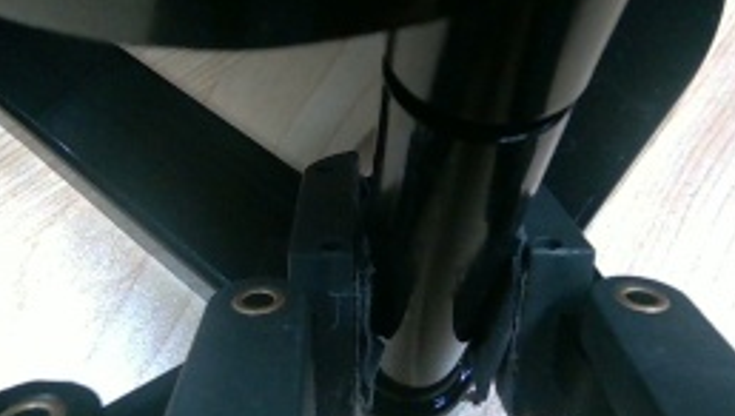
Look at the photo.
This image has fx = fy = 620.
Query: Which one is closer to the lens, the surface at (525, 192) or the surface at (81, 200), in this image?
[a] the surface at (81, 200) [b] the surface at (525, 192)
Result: b
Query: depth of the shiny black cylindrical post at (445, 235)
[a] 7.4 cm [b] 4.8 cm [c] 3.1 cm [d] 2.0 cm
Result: a
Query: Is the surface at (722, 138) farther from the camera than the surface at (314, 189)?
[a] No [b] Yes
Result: b
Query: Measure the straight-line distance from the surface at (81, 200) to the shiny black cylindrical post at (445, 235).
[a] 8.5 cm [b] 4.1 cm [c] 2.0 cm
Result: a
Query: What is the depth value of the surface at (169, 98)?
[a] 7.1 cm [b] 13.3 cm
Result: b
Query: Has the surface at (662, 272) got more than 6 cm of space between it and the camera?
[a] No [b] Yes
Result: b
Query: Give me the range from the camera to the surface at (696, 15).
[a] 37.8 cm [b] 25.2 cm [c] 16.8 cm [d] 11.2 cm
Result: c
